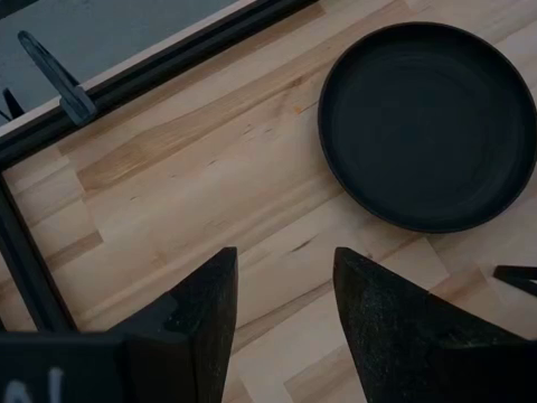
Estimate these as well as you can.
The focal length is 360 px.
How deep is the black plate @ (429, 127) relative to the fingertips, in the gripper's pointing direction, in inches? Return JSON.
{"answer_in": 9.8}
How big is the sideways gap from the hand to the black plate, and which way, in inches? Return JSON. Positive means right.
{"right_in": 5.9}
